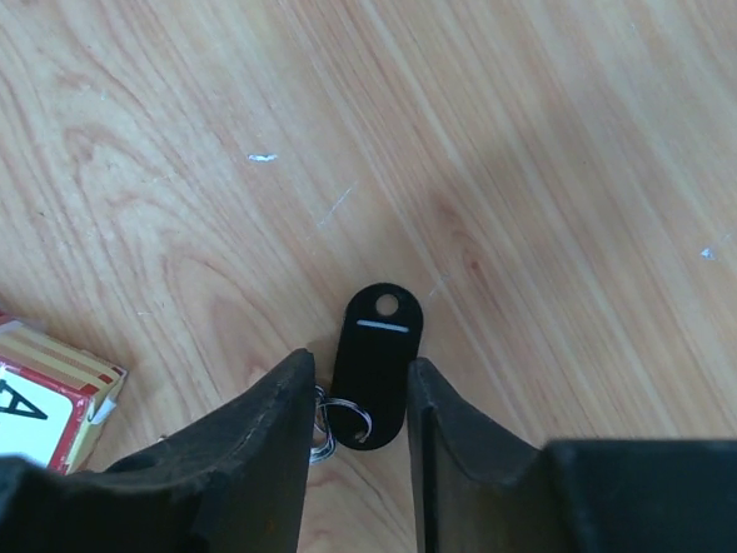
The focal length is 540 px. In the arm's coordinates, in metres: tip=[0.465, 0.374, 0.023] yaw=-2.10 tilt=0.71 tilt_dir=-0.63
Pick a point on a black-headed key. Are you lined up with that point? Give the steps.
Black-headed key: pixel (378, 360)
Going straight down, the gripper lands at: (359, 361)
Offset right in the image ≈ 0.004 m
Offset up in the image ≈ 0.000 m
Image right, in the arm's axes = (cos(yaw), sin(yaw)) = (cos(-2.10), sin(-2.10)) = (-0.505, -0.863)
Image up, in the arm's axes = (-sin(yaw), cos(yaw)) = (0.863, -0.505)
Move = offset right × image right + offset up × image up = 0.004 × (-0.505, -0.863) + 0.000 × (0.863, -0.505) = (-0.002, -0.003) m
Goal = tip + move = (0.465, 0.374) + (-0.002, -0.003) = (0.463, 0.371) m
Length of the move = √((-0.002)² + (-0.003)²) = 0.004 m
Lined up (within 0.02 m)? 0.004 < 0.02, so yes
